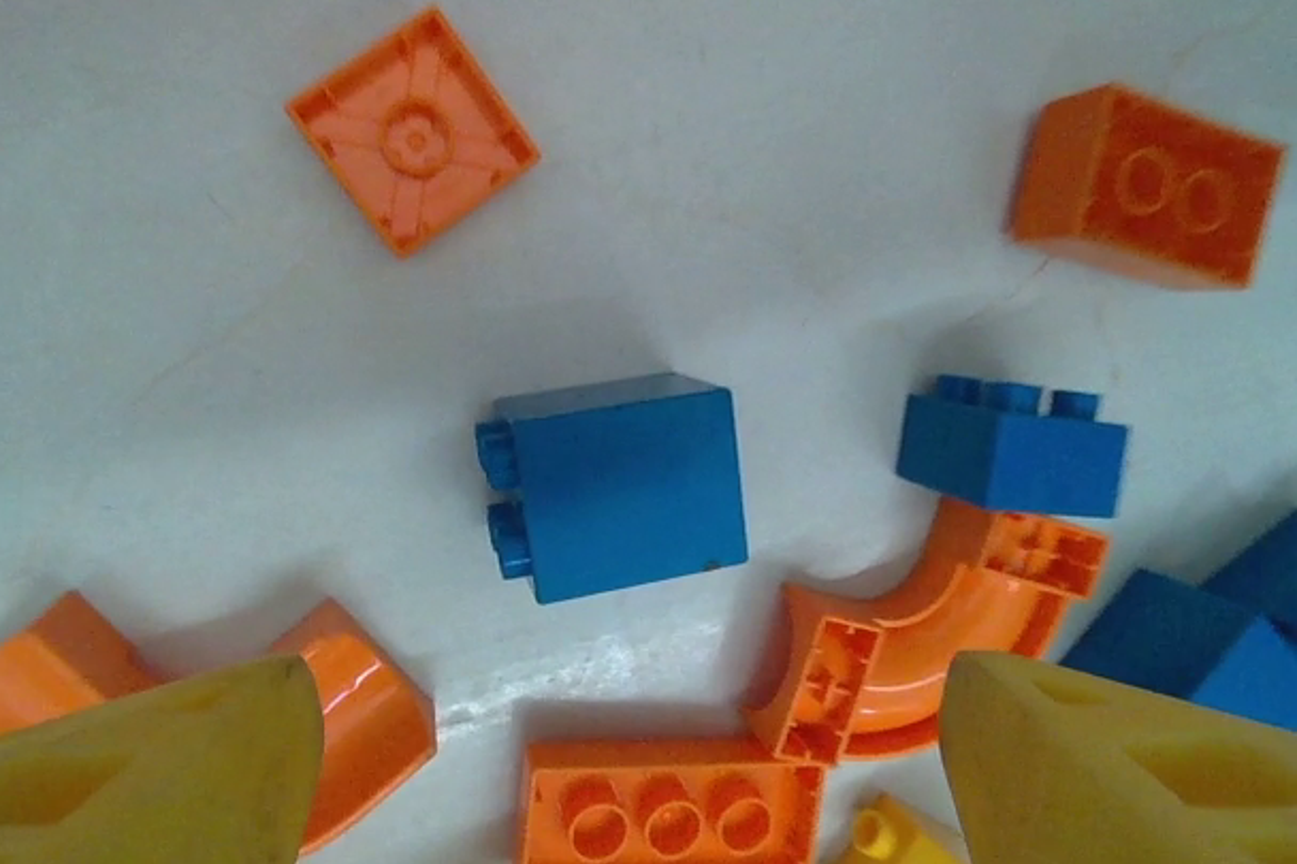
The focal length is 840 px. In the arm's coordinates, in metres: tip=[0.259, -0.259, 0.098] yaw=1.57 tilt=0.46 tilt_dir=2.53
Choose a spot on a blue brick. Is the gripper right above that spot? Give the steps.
Blue brick: pixel (615, 483)
Spot straight below the gripper: (548, 574)
Error right in the image ≈ 0.012 m
Error up in the image ≈ 0.015 m
Image right, in the arm's axes = (cos(yaw), sin(yaw)) = (cos(1.57), sin(1.57)) = (0.001, 1.000)
Image up, in the arm's axes = (-sin(yaw), cos(yaw)) = (-1.000, 0.001)
Move = error right * image right + error up * image up = 0.012 * (0.001, 1.000) + 0.015 * (-1.000, 0.001) = (-0.015, 0.012) m
Goal = tip + move = (0.259, -0.259) + (-0.015, 0.012) = (0.244, -0.247) m
Distance to move = sqrt((-0.015)^2 + 0.012^2) = 0.019 m
Lined up (within 0.02 m)? 0.019 < 0.02, so yes
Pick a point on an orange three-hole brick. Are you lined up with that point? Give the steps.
Orange three-hole brick: pixel (668, 813)
Spot straight below the gripper: (548, 574)
Error right in the image ≈ 0.028 m
Error up in the image ≈ -0.061 m
Image right, in the arm's axes = (cos(yaw), sin(yaw)) = (cos(1.57), sin(1.57)) = (0.001, 1.000)
Image up, in the arm's axes = (-sin(yaw), cos(yaw)) = (-1.000, 0.001)
Move = error right * image right + error up * image up = 0.028 * (0.001, 1.000) + (-0.061) * (-1.000, 0.001) = (0.061, 0.028) m
Goal = tip + move = (0.259, -0.259) + (0.061, 0.028) = (0.320, -0.231) m
Distance to move = sqrt(0.061^2 + 0.028^2) = 0.067 m
Lined up (within 0.02 m)? 0.067 >= 0.02, so no
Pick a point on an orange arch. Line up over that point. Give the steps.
Orange arch: pixel (935, 621)
Spot straight below the gripper: (548, 574)
Error right in the image ≈ 0.089 m
Error up in the image ≈ -0.024 m
Image right, in the arm's axes = (cos(yaw), sin(yaw)) = (cos(1.57), sin(1.57)) = (0.001, 1.000)
Image up, in the arm's axes = (-sin(yaw), cos(yaw)) = (-1.000, 0.001)
Move = error right * image right + error up * image up = 0.089 * (0.001, 1.000) + (-0.024) * (-1.000, 0.001) = (0.024, 0.089) m
Goal = tip + move = (0.259, -0.259) + (0.024, 0.089) = (0.283, -0.170) m
Distance to move = sqrt(0.024^2 + 0.089^2) = 0.092 m
Already lined up (within 0.02 m)? 0.092 >= 0.02, so no
